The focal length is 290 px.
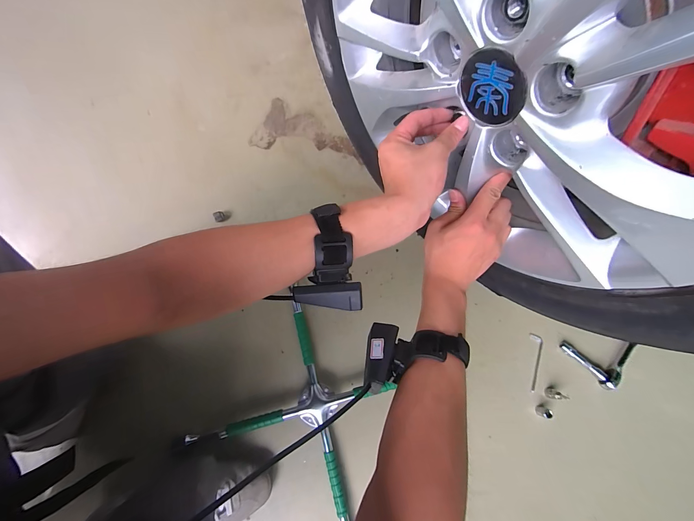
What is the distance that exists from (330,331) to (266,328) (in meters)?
0.12

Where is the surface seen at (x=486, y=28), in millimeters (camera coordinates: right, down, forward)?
(111, -185, 233)

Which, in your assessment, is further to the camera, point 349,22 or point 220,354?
point 220,354

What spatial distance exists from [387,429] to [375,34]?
1.324ft

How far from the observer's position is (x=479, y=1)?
0.23 m

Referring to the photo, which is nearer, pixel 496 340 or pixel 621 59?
pixel 621 59

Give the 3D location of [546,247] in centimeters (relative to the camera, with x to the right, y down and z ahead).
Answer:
(23.3, -1.5, 34.1)

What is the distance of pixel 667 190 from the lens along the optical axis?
198 mm

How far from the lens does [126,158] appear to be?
1435 mm

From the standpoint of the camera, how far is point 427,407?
256 millimetres

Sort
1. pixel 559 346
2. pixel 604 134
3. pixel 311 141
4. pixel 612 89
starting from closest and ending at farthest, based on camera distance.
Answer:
1. pixel 612 89
2. pixel 604 134
3. pixel 559 346
4. pixel 311 141

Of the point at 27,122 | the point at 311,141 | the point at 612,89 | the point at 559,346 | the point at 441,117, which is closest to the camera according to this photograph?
the point at 612,89

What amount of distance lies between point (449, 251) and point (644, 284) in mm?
167

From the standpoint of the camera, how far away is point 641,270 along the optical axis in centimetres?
26.0

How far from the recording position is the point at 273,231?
26.1cm

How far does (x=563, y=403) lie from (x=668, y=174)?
527mm

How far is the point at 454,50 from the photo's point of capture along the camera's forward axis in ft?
0.95

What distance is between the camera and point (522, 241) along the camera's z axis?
0.37 metres

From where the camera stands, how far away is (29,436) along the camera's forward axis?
42.2 cm

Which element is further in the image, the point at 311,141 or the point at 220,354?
the point at 311,141

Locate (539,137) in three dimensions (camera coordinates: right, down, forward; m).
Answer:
(0.159, -0.102, 0.242)

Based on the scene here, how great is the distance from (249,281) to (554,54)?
287 mm

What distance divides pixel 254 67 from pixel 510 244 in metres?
0.72
